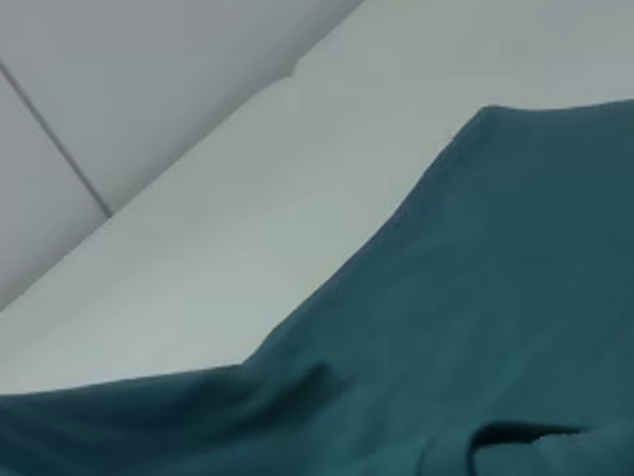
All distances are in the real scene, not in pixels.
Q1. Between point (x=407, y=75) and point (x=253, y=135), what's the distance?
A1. 12.9 centimetres

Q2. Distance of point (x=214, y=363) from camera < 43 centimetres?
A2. Nope

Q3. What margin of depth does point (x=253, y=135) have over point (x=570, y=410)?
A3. 47.2 centimetres

